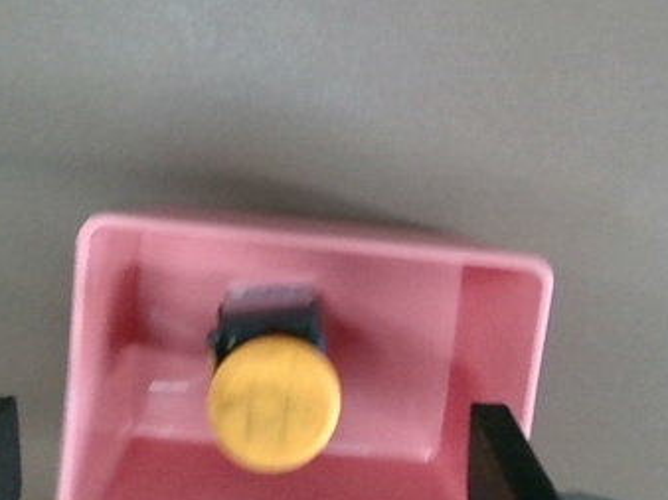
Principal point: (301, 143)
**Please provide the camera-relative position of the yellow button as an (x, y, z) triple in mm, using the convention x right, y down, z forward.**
-7, 70, 221

